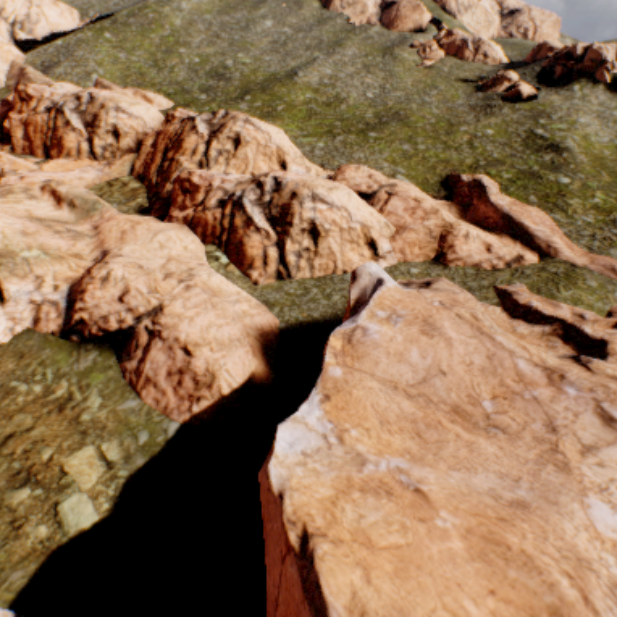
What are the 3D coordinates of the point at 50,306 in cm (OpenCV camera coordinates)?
(-1636, -45, 3483)

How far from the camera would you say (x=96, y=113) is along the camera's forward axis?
5664 cm

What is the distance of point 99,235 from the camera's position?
137ft

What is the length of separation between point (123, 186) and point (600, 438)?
46909 mm

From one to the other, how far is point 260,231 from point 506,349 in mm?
21556

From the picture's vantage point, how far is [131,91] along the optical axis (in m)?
69.2

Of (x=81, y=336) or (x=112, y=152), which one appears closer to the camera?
(x=81, y=336)

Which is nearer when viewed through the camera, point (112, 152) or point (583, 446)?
point (583, 446)

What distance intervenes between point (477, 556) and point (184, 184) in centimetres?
3820

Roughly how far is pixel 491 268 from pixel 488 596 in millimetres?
29816

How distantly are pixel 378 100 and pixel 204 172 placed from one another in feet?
125

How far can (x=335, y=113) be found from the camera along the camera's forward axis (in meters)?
67.9

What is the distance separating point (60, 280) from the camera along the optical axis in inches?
1404

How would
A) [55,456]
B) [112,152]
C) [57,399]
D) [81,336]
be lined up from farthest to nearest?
[112,152] → [81,336] → [57,399] → [55,456]

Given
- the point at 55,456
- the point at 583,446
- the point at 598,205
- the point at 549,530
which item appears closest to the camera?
the point at 549,530

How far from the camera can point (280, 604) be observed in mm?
13431

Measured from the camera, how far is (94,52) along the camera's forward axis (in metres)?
77.5

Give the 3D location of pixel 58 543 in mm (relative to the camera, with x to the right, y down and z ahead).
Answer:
(-10038, 9317, 23573)

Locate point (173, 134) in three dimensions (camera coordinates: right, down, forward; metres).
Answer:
(-13.84, -18.21, 52.72)

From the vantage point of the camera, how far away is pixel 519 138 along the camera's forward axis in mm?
58413

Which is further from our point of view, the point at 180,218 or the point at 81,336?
the point at 180,218

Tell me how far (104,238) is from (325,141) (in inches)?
1198

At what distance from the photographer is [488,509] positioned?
609 inches
